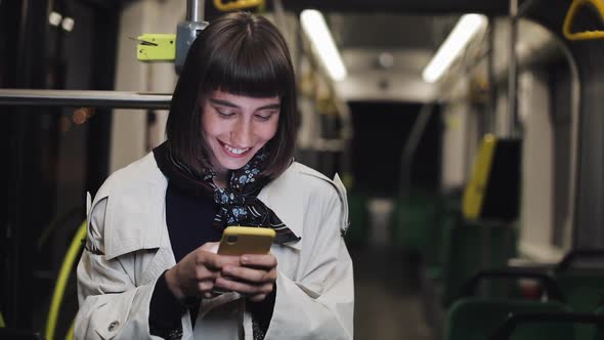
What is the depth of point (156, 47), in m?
1.533
